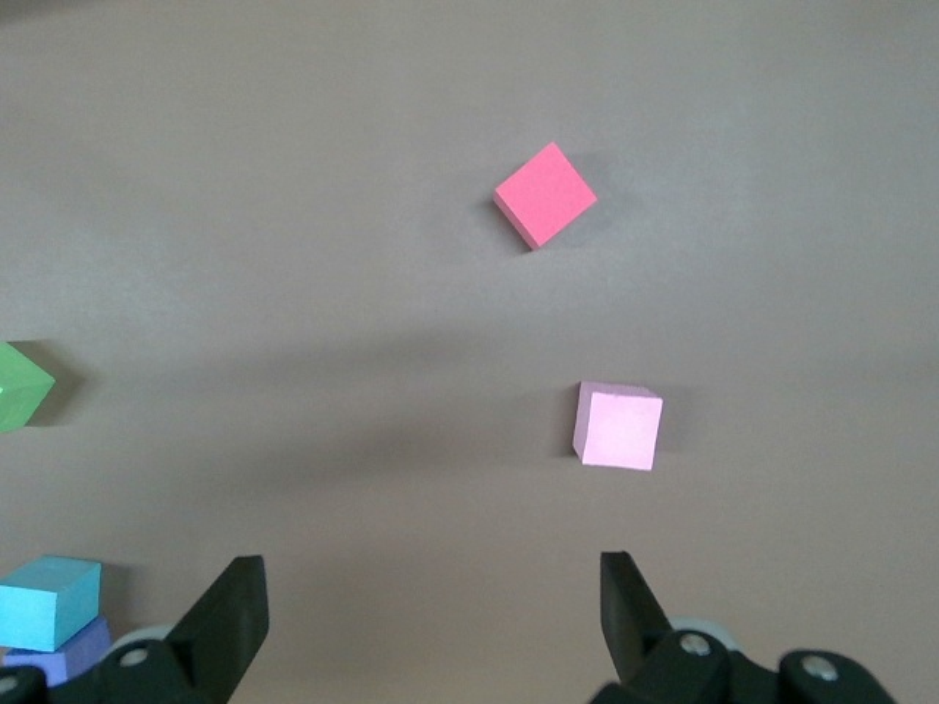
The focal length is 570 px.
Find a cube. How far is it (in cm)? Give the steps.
Location: (50, 597)
Edges: (50, 556), (50, 651)
Apparent size = 651 - 556 = 95 px
Physical size ≈ 9.1 cm
Distance from the camera = focal length · physical size / apparent size = 570 · 9.1 / 95 = 54.6 cm
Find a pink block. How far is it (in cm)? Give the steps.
Location: (546, 194)
Edges: (512, 222), (575, 170)
Apparent size = √((575 - 512)² + (222 - 170)²) = 82 px
Physical size ≈ 6.5 cm
Distance from the camera = focal length · physical size / apparent size = 570 · 6.5 / 82 = 45.2 cm
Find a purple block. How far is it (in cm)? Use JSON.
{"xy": [90, 644], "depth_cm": 55.3}
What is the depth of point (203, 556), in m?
0.57
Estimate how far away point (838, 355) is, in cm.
52.3
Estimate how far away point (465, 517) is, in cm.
55.3
